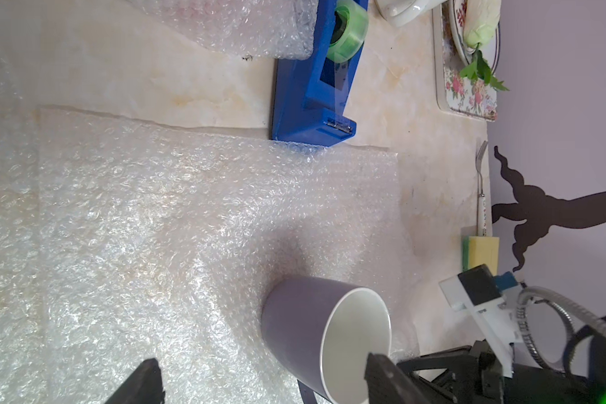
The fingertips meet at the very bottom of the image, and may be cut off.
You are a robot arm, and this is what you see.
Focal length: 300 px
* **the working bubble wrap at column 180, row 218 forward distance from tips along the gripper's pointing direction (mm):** 153
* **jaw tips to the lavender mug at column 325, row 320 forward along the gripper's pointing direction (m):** 0.103
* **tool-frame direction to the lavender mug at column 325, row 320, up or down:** down
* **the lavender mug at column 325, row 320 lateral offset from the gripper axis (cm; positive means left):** -4.9
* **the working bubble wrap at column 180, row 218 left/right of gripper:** left
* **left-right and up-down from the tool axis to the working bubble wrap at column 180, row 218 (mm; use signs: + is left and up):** 64, -29
